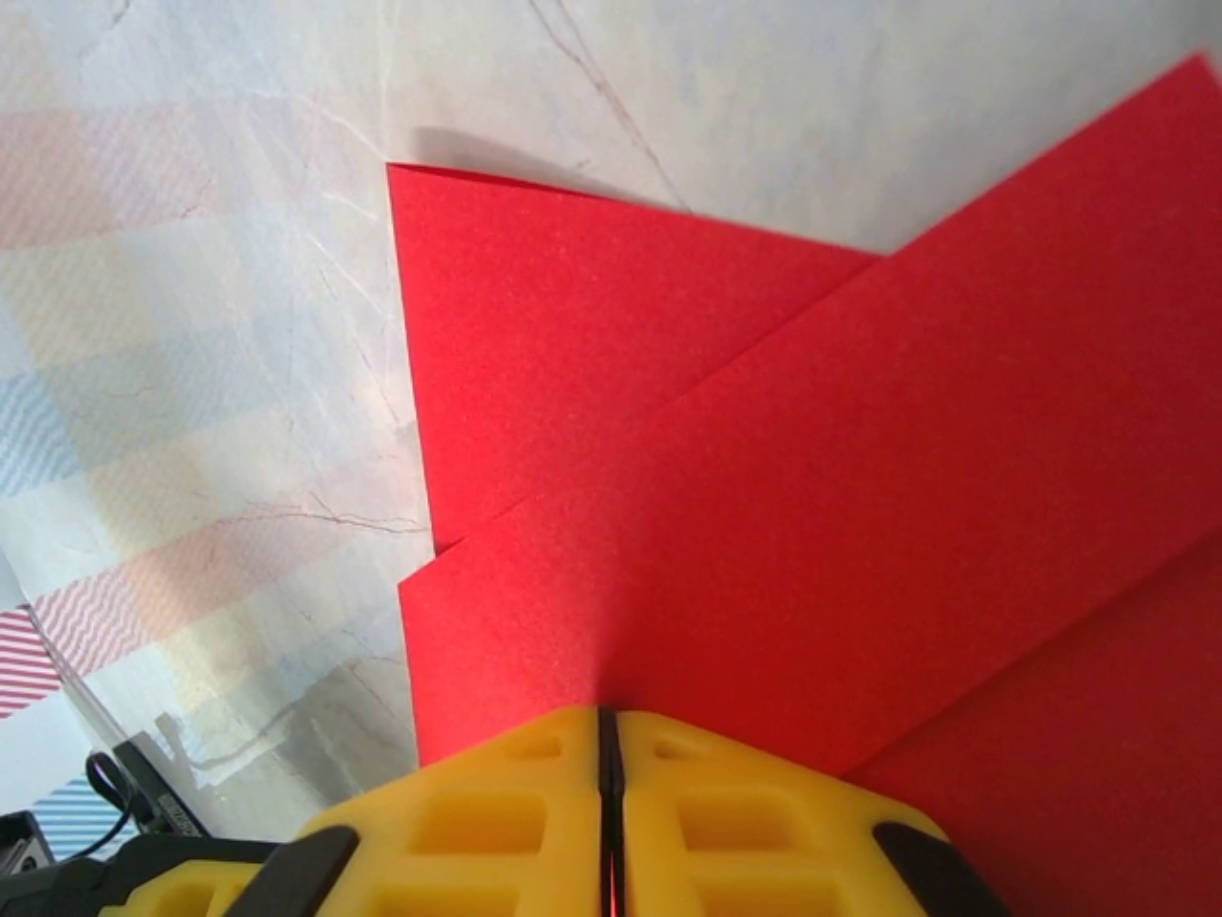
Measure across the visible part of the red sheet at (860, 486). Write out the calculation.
Actual span ≈ 3.1 cm
Opposite edges: (767, 340), (986, 681)
Span in pixels = √((986 - 767)² + (681 - 340)²) = 405 px
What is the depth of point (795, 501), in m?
0.061
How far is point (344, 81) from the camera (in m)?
0.080
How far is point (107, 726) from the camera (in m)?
0.516
